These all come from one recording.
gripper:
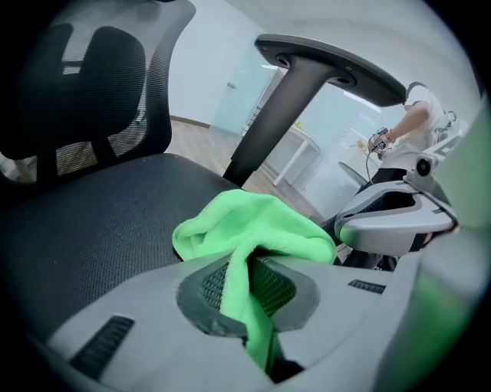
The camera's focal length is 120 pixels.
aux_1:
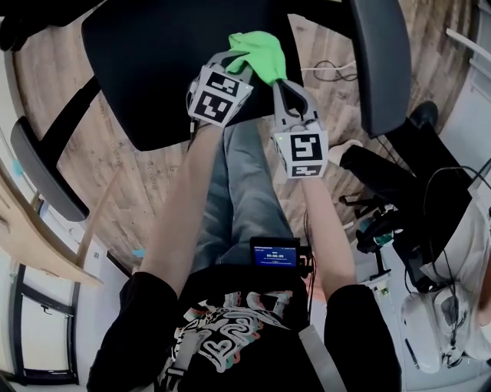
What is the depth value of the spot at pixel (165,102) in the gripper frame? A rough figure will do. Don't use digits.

one hundred ninety millimetres

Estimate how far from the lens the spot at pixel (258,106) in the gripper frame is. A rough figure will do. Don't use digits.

two thousand four hundred forty-two millimetres

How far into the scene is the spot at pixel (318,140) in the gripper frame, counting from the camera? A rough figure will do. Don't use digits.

one thousand five hundred fifty-six millimetres

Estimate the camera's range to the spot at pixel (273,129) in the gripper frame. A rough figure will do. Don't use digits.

one hundred seventy-one millimetres

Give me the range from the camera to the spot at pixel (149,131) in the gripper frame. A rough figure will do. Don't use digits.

two hundred nine millimetres

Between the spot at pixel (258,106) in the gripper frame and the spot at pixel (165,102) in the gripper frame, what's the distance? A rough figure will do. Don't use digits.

three thousand thirty-two millimetres

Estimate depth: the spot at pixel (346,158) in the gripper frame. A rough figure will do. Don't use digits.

one thousand two hundred ninety millimetres

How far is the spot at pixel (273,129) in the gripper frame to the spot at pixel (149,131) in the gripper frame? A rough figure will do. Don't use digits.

two hundred eighty-two millimetres

